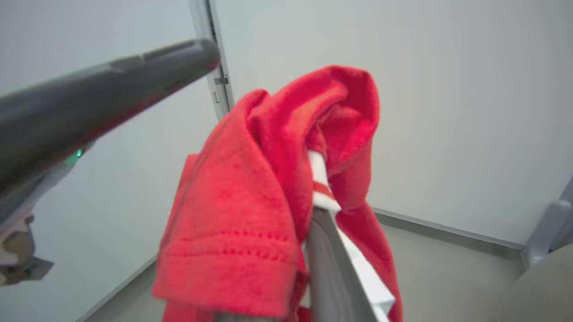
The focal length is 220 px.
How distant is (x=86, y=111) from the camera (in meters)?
0.067

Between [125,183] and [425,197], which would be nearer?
[125,183]

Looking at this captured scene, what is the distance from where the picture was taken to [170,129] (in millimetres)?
599

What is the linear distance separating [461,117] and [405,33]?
228 millimetres

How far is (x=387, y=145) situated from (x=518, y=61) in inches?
11.95

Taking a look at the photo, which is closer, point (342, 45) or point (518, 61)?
point (518, 61)

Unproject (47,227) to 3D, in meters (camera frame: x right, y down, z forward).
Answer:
(-0.472, 0.135, 0.410)

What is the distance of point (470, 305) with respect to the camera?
50.6 cm

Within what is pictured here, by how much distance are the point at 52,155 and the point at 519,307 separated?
23.42 inches

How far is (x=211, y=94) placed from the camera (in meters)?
0.696

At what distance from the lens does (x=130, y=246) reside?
563 mm

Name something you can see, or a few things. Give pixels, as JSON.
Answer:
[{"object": "fabric", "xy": [250, 201]}]

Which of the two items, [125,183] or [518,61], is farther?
[125,183]

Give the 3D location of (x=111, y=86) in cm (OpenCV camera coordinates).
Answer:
(-5.7, -2.4, 7.0)

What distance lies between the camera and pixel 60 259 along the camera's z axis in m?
0.437

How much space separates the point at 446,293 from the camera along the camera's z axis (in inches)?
21.21

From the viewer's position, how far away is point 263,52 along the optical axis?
664 mm

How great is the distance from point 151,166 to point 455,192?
80.1 centimetres
